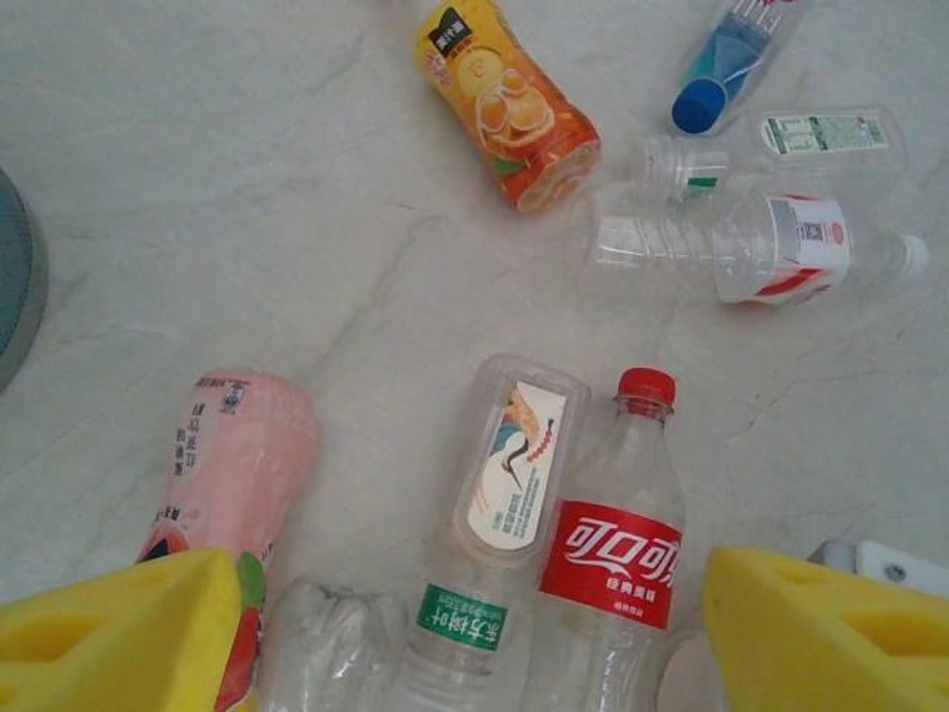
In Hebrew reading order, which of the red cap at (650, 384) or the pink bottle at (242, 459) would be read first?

the red cap

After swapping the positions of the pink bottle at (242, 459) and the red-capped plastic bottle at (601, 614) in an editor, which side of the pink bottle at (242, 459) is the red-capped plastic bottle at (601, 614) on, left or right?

left

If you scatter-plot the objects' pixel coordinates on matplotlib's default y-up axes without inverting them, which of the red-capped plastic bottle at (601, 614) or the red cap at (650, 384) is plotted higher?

the red-capped plastic bottle

